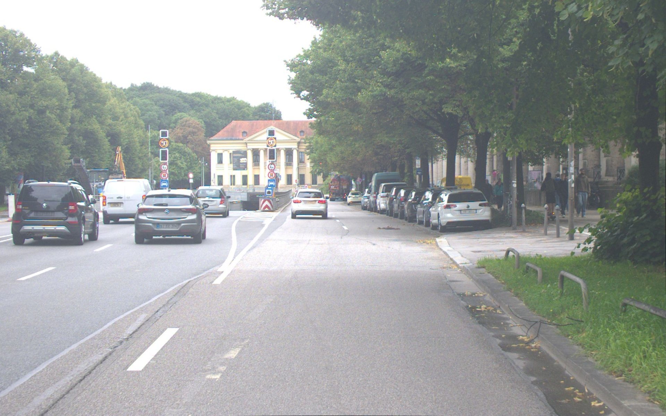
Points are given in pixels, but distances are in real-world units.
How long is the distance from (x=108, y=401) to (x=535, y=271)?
1021 cm

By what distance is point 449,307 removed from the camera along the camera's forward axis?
51.0ft

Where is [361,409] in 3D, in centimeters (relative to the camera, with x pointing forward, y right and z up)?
(825, 21, -142)

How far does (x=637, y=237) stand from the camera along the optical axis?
1930 cm

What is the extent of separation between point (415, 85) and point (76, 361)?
27809mm

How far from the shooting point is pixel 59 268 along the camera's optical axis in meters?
22.0

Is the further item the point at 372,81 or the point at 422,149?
the point at 422,149

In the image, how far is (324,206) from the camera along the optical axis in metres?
57.2

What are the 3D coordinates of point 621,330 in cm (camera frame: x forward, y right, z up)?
(1009, 247, -107)

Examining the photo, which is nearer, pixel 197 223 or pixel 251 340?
pixel 251 340

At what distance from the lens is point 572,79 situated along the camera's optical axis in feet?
61.9

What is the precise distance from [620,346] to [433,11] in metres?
9.06

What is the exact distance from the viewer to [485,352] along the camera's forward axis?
1131 cm

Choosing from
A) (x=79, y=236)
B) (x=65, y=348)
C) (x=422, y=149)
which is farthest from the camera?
(x=422, y=149)

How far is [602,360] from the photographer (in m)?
9.88

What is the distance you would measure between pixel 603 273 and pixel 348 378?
9.10 m

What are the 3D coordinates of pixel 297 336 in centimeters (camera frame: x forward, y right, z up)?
(1221, -35, -135)

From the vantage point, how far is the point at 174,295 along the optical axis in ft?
55.2

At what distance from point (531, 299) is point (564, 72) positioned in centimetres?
501

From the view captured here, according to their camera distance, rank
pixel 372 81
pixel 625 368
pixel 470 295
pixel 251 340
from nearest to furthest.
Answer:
pixel 625 368
pixel 251 340
pixel 470 295
pixel 372 81

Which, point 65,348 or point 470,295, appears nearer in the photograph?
point 65,348

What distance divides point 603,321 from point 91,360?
459 centimetres

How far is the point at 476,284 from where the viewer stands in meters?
19.2
